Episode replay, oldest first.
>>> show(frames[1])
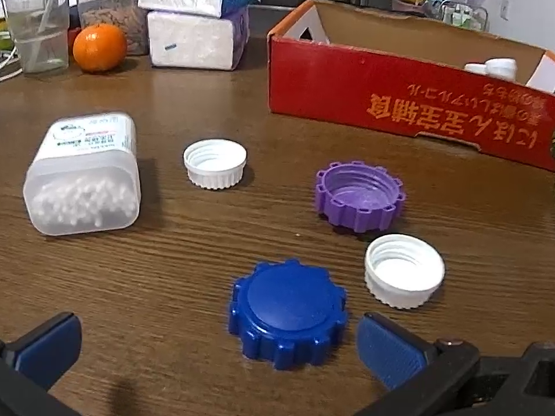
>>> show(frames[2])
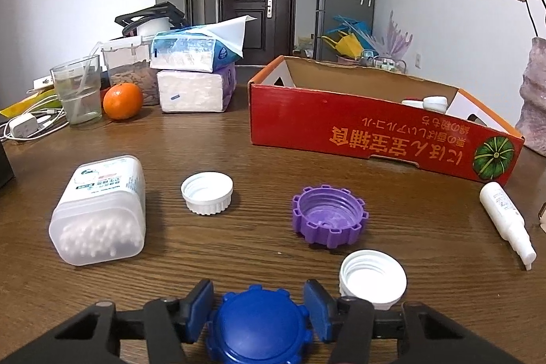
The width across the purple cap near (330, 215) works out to 2.0 in.
